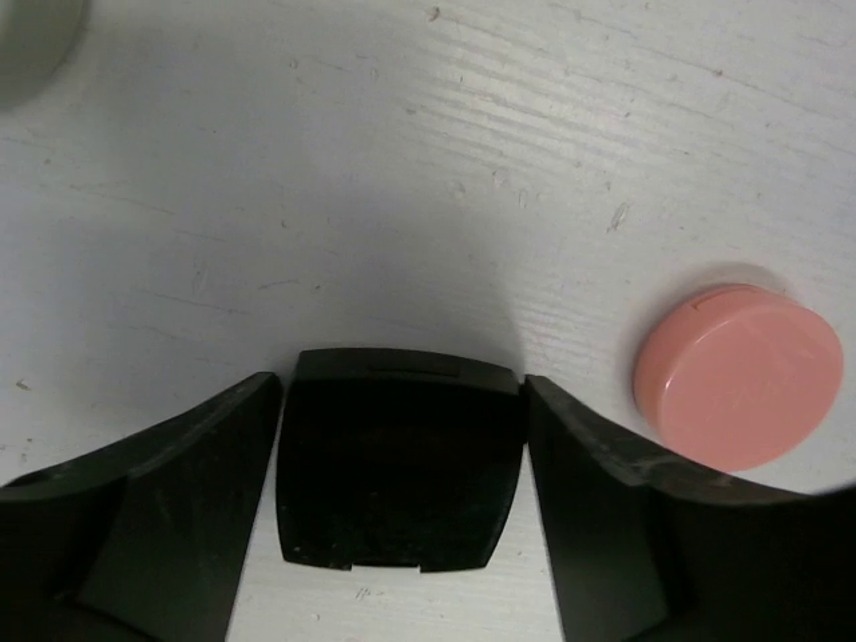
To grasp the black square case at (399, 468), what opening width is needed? Roughly 6.3 cm.
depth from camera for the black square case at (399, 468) Roughly 13.6 cm.
